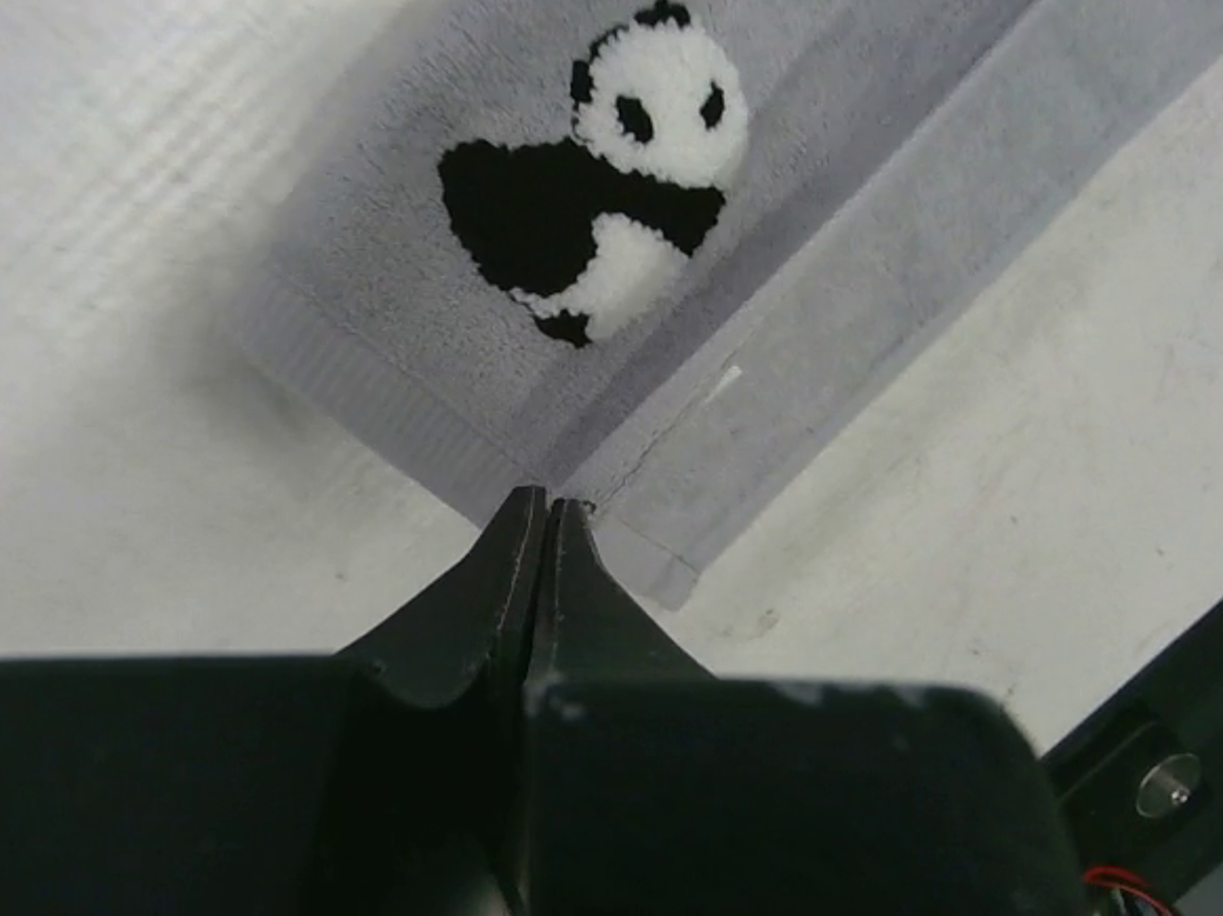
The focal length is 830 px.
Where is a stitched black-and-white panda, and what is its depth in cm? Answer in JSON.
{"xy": [586, 222], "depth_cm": 18.3}
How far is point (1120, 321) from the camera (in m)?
0.23
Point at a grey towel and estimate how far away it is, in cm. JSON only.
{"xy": [544, 247], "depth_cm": 18.2}
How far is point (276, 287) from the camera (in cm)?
17.2
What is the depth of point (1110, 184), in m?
0.22
